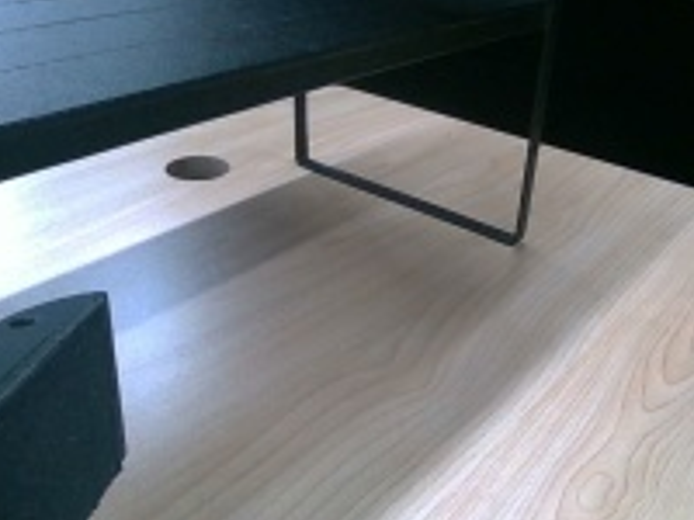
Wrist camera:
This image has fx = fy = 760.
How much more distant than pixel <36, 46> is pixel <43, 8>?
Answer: 0.076m
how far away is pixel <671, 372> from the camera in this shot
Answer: 0.454m
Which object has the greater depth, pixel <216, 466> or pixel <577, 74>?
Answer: pixel <577, 74>
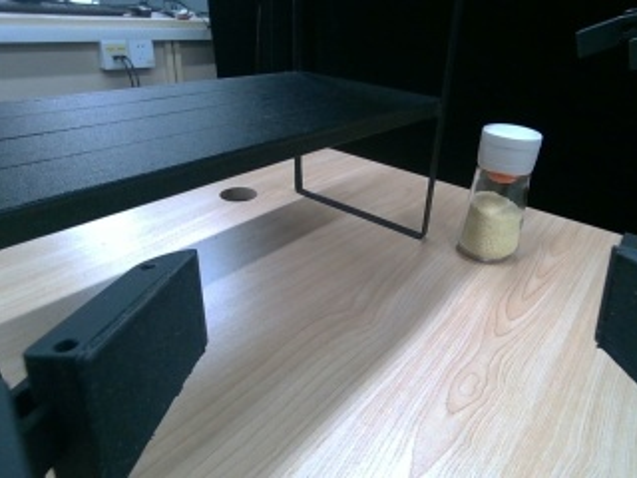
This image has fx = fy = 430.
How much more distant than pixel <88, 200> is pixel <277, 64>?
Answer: 1.330m
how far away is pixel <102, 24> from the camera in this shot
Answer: 1.557m
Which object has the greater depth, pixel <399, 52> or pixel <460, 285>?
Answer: pixel <399, 52>
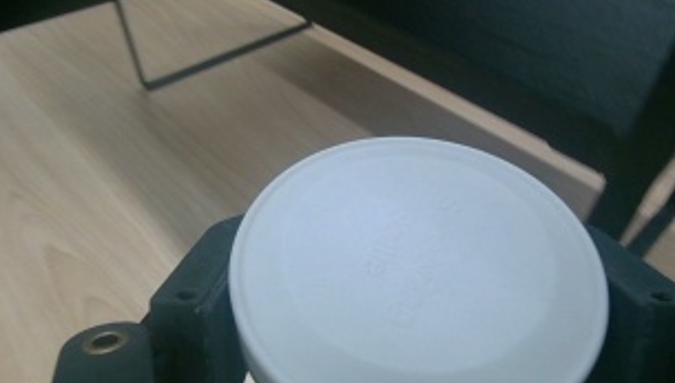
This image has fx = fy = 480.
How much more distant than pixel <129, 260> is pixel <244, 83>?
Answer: 0.220m
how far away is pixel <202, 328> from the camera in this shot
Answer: 0.072m
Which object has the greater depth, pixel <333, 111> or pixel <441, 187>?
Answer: pixel <333, 111>
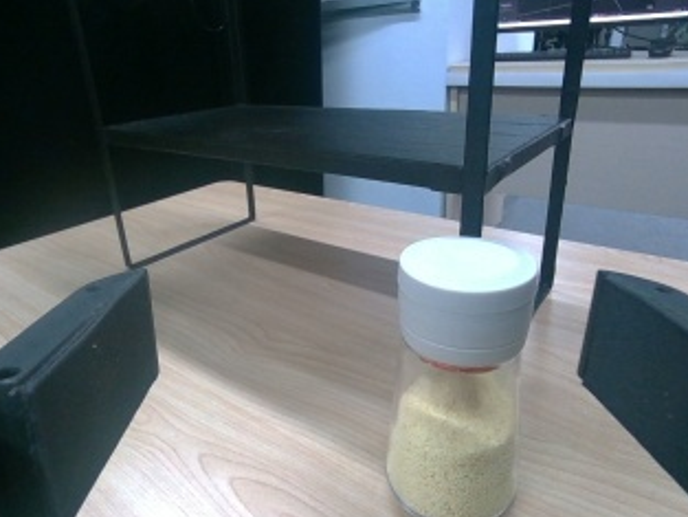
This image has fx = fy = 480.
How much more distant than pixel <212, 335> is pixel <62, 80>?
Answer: 0.806m
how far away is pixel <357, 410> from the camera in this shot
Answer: 0.373m
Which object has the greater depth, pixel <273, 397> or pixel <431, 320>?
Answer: pixel <273, 397>
